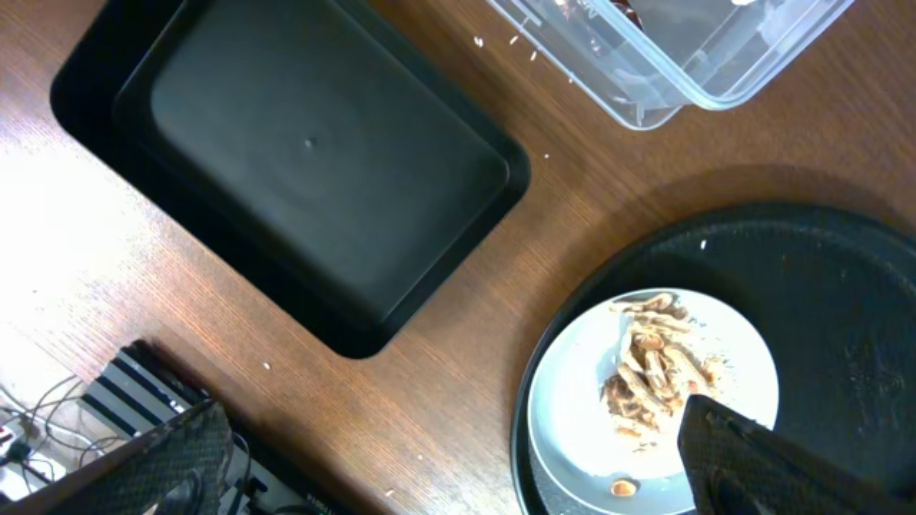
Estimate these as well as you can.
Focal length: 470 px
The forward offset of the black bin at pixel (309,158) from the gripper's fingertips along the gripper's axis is 26 cm.
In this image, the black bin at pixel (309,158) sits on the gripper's left.
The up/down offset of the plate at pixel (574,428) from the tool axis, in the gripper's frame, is 21 cm down.
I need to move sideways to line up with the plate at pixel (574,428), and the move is 9 cm to the right.
